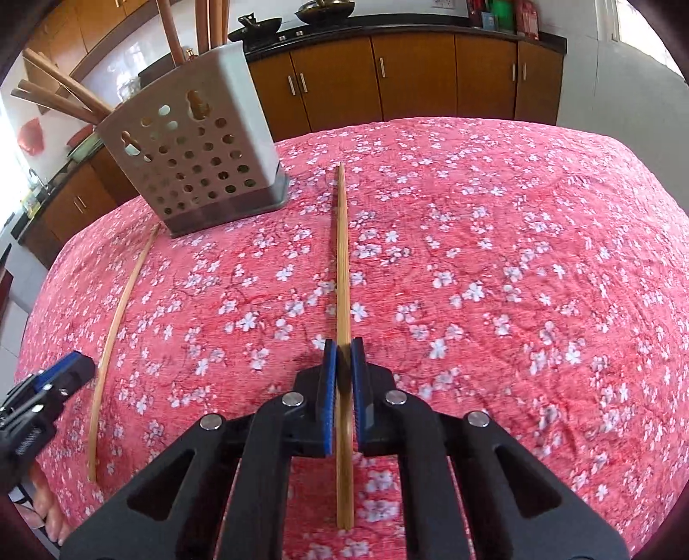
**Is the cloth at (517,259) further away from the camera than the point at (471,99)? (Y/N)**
N

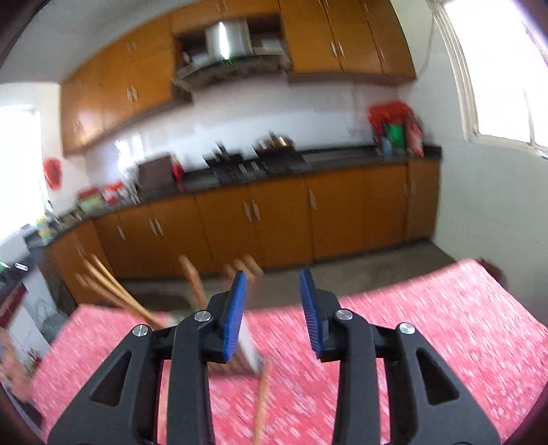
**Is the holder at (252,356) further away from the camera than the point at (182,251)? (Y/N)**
N

